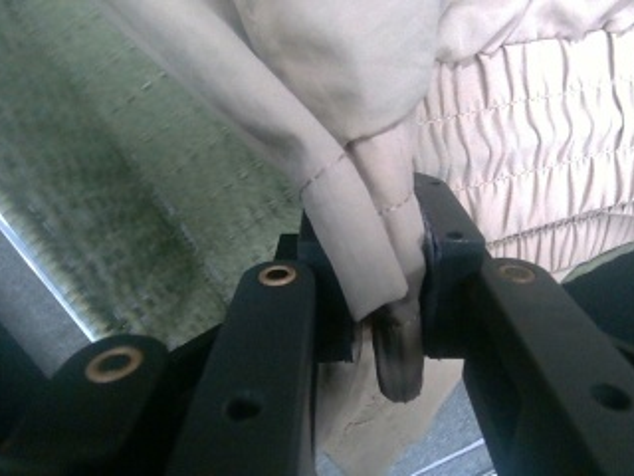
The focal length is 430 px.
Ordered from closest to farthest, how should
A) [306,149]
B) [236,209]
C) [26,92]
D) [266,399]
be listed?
1. [266,399]
2. [306,149]
3. [26,92]
4. [236,209]

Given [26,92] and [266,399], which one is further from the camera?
[26,92]

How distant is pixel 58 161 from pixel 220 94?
17.3cm

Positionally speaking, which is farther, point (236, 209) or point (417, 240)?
point (236, 209)

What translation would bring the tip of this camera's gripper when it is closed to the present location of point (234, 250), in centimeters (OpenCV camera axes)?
(-6.7, 1.3, 18.1)

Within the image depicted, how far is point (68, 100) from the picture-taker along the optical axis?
252 millimetres

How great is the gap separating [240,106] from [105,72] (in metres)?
0.228

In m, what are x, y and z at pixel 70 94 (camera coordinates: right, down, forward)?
(-0.141, -0.083, 0.258)

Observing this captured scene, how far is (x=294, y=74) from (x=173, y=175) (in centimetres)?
21.5

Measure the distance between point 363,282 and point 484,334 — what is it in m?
0.024

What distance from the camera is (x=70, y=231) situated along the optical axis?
0.200m

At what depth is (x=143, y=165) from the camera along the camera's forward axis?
27.9 centimetres

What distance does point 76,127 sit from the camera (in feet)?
0.806

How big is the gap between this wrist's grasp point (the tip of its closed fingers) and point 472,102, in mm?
78

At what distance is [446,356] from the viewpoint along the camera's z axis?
0.090m

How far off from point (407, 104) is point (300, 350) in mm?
55

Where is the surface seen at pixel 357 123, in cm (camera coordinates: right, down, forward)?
(0.8, -2.3, 8.5)

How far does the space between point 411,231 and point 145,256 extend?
19.1 centimetres

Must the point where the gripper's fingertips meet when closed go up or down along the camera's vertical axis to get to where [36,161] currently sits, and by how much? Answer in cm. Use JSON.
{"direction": "up", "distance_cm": 3.0}

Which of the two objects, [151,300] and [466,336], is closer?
[466,336]

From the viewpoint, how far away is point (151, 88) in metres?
0.269

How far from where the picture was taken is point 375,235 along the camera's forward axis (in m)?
0.082

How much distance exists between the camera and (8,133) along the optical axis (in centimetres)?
19.8

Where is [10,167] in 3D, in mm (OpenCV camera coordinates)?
(-127, -29, 189)

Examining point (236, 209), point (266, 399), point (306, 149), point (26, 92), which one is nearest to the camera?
point (266, 399)

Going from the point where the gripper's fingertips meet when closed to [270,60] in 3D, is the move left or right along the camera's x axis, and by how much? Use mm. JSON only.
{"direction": "left", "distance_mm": 22}

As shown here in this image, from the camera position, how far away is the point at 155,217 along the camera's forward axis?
0.889 feet
